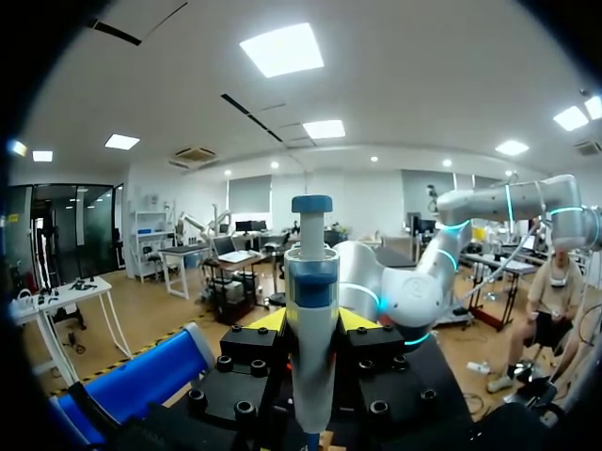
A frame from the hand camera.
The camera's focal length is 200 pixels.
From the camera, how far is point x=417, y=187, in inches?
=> 186.9in or so.
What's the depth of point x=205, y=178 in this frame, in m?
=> 5.226m from the camera.
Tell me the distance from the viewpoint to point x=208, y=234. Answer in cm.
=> It's about 253.8cm away.
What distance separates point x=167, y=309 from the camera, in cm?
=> 211.0cm, roughly.
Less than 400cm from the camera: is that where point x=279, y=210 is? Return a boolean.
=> False
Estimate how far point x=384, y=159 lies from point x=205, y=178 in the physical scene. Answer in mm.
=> Straight line: 4946mm.
